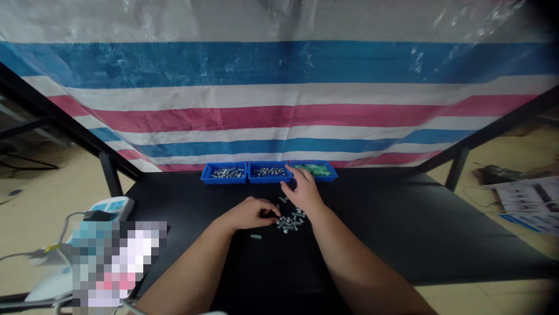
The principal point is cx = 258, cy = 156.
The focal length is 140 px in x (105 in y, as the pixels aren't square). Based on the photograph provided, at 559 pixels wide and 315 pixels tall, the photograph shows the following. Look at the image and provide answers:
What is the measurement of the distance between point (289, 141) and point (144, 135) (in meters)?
0.40

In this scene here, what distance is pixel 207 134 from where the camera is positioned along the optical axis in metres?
0.37

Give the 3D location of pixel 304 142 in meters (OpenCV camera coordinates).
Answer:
(0.144, -0.059, 0.429)

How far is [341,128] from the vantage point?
38.1 centimetres

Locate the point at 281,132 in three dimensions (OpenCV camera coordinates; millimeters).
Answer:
(66, -93, 388)

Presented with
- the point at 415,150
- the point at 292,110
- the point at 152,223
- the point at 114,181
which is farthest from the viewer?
the point at 415,150

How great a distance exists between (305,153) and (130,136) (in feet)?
1.71

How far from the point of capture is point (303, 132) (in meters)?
0.39

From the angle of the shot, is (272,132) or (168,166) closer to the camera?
(272,132)

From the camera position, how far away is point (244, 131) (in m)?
0.38

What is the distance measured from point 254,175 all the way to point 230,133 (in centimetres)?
22.0

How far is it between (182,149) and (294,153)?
37.2 cm

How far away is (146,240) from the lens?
0.35 metres

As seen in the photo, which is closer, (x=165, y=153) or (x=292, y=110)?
(x=292, y=110)

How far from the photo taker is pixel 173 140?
15.15 inches

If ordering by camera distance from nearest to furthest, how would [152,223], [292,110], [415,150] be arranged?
[292,110], [152,223], [415,150]

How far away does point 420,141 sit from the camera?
519mm

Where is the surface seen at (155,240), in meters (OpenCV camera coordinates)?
(-0.273, 0.293, 0.363)

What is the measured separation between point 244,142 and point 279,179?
20.2 cm

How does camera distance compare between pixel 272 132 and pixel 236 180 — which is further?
pixel 236 180

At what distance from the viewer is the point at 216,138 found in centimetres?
39.0

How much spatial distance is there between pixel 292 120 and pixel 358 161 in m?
0.40

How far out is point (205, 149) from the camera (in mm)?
435
